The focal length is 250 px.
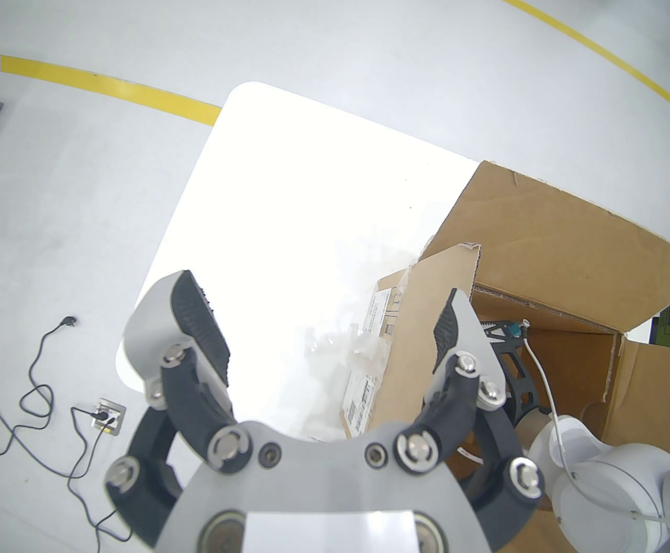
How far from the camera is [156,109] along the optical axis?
0.47m

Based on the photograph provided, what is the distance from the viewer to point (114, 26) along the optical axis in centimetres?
50.5

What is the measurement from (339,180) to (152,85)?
1.448 ft

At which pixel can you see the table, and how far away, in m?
(272,199), 0.446 m

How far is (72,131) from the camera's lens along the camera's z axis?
44.6 centimetres

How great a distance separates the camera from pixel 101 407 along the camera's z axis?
385 millimetres

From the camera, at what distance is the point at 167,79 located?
1.602ft

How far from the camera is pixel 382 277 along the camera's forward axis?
451 mm

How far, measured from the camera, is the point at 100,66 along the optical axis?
1.567 feet

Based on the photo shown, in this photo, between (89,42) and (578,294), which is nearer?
(578,294)

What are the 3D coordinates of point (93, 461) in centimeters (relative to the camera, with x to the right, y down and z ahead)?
(-37.7, 29.6, 36.9)

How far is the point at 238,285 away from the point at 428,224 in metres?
0.37

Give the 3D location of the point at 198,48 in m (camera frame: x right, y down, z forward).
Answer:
(-0.279, -0.507, 0.512)

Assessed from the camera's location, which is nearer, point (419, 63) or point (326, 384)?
point (326, 384)

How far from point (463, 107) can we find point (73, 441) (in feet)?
3.36

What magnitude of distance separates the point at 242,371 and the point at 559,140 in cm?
91.9

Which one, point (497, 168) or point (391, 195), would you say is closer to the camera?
point (497, 168)

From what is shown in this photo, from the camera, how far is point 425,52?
59.0cm
